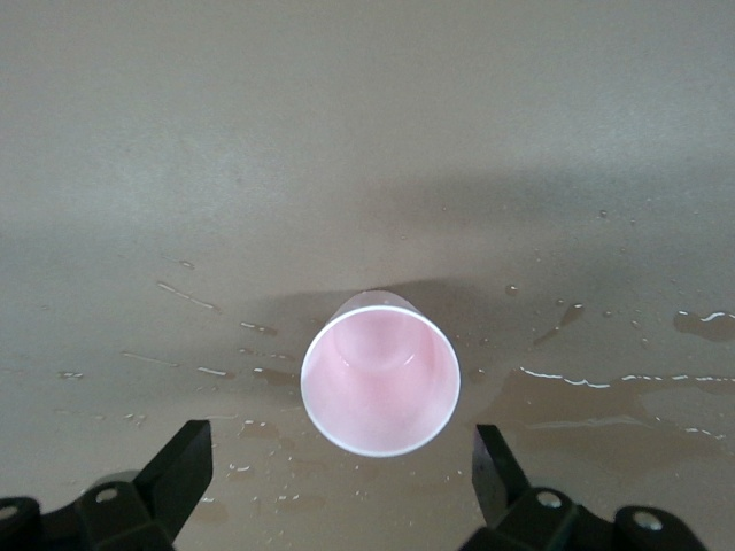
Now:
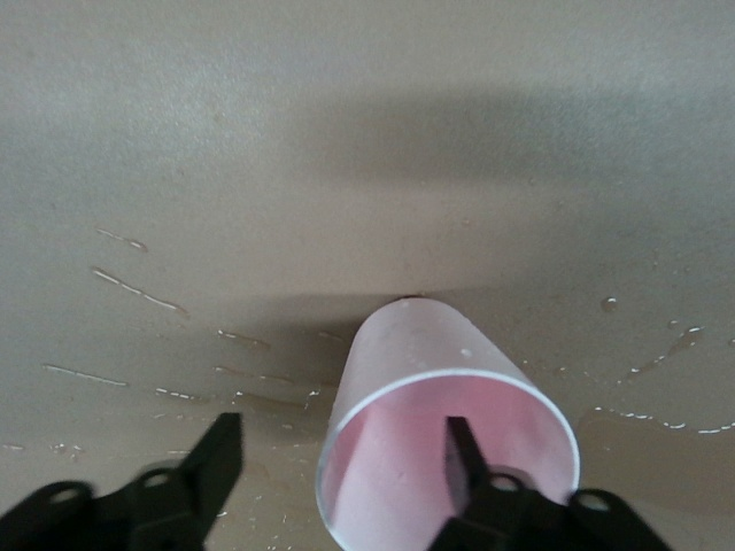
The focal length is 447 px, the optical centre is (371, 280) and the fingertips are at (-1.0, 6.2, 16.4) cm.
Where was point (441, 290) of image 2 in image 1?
[391, 285]
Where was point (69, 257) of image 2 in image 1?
[143, 275]
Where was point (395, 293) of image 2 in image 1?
[361, 288]
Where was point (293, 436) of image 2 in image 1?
[295, 400]
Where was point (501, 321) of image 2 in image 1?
[435, 306]
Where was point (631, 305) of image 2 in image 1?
[527, 290]
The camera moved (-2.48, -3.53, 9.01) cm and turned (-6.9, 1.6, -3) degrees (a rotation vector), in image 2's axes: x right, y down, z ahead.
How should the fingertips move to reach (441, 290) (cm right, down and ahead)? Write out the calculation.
Same point in image 1: (391, 285)
Lens distortion: small
Corrected for the turn = (391, 285) rotated by (6.9, -1.6, 3) degrees = (380, 232)
Parallax in x = 380 - 441 = -61 px
Pixels from centre = 380 - 371 = 9 px
Depth = (focal length · move right - pixels from centre · move ahead) / parallax = (447 · (-2.48) - 9 · 9.01) / (-61) = (-1108.56 - 81.09) / (-61) = -1189.65 / (-61) = 19.5 cm
Right of the camera = (x - centre x) · depth / focal length = (441 - 371) · 19.5 / 447 = 3.1 cm
Down from the camera = (y - centre y) · depth / focal length = (290 - 280) · 19.5 / 447 = 0.4 cm
From the fingertips = (right, down, depth) - fingertips = (3.1, 0.4, 19.5) - (-1.0, 6.2, 16.4) = (4.1, -5.8, 3.1) cm
Would closing now pinch that exact spot? no
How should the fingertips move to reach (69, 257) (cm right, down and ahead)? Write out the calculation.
Same point in image 1: (143, 275)
Lens distortion: small
Corrected for the turn = (143, 275) rotated by (6.9, -1.6, 3) degrees = (127, 208)
Parallax in x = 127 - 69 = 58 px
Pixels from centre = 127 - 371 = -244 px
Depth = (focal length · move right - pixels from centre · move ahead) / parallax = (447 · (-2.48) - (-244) · 9.01) / 58 = (-1108.56 - (-2198.44)) / 58 = 1089.88 / 58 = 18.8 cm
Right of the camera ≈ -12.9 cm
Down from the camera ≈ -1.0 cm
From the fingertips = (right, down, depth) - fingertips = (-12.9, -1.0, 18.8) - (-1.0, 6.2, 16.4) = (-11.9, -7.2, 2.4) cm
Would closing now pinch that exact spot? no
